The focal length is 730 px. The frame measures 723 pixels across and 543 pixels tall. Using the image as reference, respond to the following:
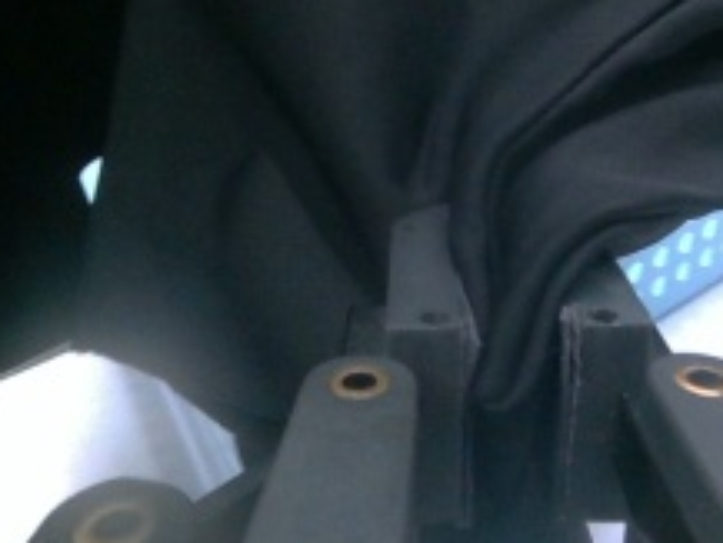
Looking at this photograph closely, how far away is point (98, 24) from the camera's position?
3.383 feet

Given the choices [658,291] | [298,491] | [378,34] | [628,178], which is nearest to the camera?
[298,491]

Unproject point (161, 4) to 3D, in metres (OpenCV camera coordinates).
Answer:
(-0.042, -0.056, 0.152)

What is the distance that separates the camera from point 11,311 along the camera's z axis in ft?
4.01

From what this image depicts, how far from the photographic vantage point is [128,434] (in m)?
0.34

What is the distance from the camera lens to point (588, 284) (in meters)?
0.09

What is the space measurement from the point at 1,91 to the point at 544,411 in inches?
43.22

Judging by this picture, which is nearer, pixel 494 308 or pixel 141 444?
pixel 494 308

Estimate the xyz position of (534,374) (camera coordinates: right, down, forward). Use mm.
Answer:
(21, 12, 86)

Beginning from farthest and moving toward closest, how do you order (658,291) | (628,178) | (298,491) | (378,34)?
(658,291) → (378,34) → (628,178) → (298,491)

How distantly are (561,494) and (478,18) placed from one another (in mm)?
82

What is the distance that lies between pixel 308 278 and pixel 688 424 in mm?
93

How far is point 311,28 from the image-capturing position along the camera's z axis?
13.3 centimetres

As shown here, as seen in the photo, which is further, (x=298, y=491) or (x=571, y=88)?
(x=571, y=88)

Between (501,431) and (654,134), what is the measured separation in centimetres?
4.3

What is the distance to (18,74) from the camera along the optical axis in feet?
3.34

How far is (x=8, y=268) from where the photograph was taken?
3.849ft

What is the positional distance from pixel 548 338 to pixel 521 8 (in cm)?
6.0

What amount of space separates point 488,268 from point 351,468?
41 millimetres

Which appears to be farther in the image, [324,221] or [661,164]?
[324,221]

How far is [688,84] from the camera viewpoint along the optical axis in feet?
0.31

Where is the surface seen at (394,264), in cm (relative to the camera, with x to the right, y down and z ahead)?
(0.4, -0.1, 9.3)

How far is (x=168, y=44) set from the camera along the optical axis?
0.499 ft
